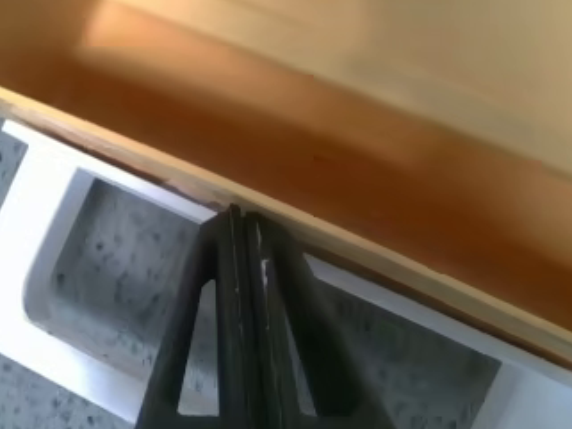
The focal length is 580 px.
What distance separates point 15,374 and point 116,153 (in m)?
0.10

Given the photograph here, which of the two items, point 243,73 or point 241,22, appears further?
point 243,73

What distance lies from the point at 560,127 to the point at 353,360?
0.06 meters

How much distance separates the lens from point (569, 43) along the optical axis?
0.12 meters

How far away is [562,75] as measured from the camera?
0.380ft

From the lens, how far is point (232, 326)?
94 mm

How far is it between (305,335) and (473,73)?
58 millimetres

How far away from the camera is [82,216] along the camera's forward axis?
0.18 meters

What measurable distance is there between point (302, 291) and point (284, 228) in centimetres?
1.8

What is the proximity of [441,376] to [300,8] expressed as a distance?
0.12 meters

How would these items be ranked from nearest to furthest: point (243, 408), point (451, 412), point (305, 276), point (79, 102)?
1. point (243, 408)
2. point (305, 276)
3. point (79, 102)
4. point (451, 412)

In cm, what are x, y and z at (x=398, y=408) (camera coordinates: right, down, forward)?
(3.3, 5.9, 17.7)

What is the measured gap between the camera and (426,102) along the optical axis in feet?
0.37

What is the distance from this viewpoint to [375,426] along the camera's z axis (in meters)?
0.08

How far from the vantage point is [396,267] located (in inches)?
4.60

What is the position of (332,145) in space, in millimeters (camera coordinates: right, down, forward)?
(11, -18, 158)

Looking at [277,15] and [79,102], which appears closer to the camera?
[277,15]

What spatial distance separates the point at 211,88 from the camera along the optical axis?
6.26 inches

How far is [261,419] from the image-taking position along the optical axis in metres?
0.08

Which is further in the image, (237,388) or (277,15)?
(277,15)

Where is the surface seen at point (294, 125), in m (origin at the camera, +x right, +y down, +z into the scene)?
(0.002, -0.023, 0.158)

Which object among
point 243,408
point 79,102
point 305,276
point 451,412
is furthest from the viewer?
point 451,412
